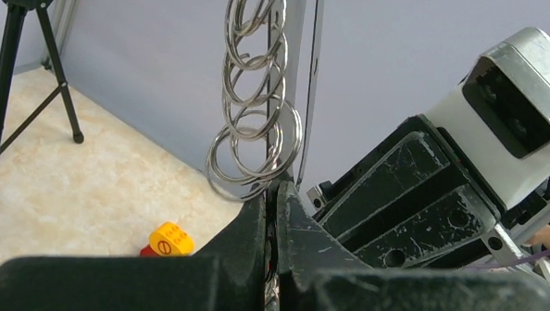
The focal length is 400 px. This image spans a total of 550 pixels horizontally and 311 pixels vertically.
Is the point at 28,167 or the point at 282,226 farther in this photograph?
the point at 28,167

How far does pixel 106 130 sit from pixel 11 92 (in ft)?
0.606

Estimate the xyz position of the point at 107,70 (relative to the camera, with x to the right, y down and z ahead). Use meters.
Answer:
(-0.375, -0.190, 0.887)

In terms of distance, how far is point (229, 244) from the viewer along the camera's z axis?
88 millimetres

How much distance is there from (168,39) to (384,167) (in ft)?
2.397

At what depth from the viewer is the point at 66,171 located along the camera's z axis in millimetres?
683

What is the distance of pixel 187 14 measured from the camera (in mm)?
783

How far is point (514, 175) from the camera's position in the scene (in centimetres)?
17.5

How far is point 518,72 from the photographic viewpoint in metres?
0.145

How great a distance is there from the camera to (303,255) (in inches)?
3.23

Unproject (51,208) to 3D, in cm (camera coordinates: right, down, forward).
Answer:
(-34.5, 8.2, 61.6)

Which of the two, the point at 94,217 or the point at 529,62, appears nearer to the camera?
the point at 529,62

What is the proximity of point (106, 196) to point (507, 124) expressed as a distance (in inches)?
25.77

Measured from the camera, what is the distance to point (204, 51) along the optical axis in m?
0.806

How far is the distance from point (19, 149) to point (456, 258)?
0.705m

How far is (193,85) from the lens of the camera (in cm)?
84.4

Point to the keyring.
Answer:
(283, 54)

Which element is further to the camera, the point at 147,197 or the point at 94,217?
the point at 147,197
